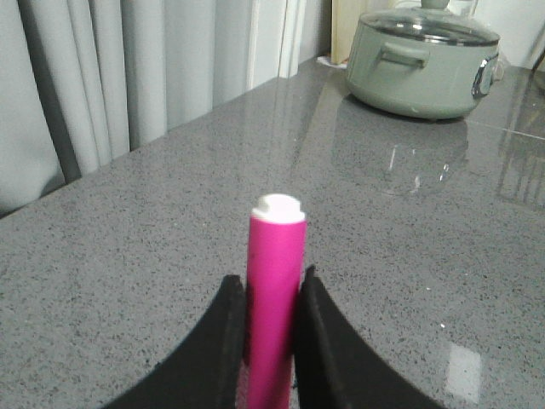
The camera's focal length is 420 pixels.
Find the distance between the point at (425, 371) and the camera. Measure in cm.

29.4 cm

What's the straight distance from the point at (431, 96) over to the point at (78, 379) in cm?

60.8 cm

What distance separates the point at (524, 205) from the camera in cm?

50.9 cm

If you measured from the camera, would the point at (29, 168) or the point at (113, 248) be closer?

The point at (113, 248)

